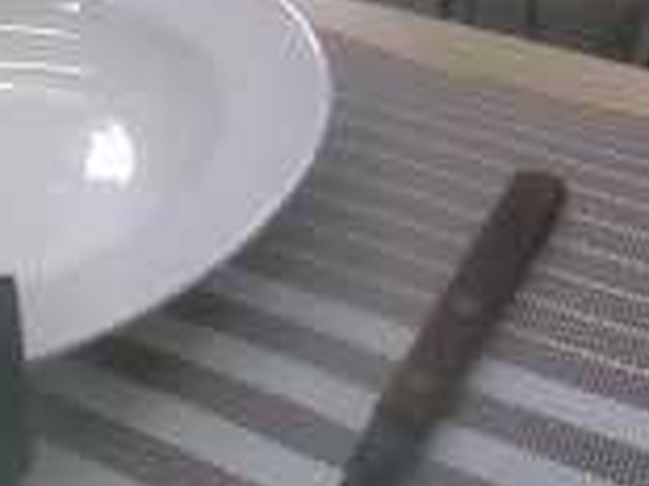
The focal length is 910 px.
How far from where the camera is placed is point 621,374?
21.4 cm

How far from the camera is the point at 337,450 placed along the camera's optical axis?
19.7 cm

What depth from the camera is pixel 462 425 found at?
20.2cm

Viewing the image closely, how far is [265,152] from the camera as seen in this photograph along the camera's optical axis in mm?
222

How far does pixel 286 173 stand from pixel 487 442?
75 mm

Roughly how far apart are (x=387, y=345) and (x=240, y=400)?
38 mm

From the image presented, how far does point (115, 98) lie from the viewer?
0.281m

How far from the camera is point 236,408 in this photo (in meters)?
0.204

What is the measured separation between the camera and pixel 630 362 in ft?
0.712

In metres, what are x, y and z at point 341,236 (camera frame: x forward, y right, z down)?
(0.251, 0.005, -0.002)

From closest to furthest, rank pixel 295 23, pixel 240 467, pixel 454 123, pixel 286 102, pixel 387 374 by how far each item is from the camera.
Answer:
pixel 240 467, pixel 387 374, pixel 286 102, pixel 295 23, pixel 454 123

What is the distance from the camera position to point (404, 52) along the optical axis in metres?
0.365

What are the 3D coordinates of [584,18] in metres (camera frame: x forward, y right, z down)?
(1.421, 0.404, -0.349)

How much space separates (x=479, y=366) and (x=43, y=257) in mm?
112

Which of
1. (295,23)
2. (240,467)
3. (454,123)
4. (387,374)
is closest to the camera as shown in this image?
(240,467)

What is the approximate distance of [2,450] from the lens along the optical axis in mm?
86

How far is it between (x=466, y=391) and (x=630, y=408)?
0.037 meters

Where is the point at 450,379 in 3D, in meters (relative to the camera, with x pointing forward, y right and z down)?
(0.203, 0.028, 0.031)

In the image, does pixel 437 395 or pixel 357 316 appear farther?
pixel 357 316

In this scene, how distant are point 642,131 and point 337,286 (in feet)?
0.430

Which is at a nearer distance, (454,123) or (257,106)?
(257,106)

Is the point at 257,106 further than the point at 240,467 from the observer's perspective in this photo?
Yes

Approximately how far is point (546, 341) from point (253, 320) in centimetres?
7.2
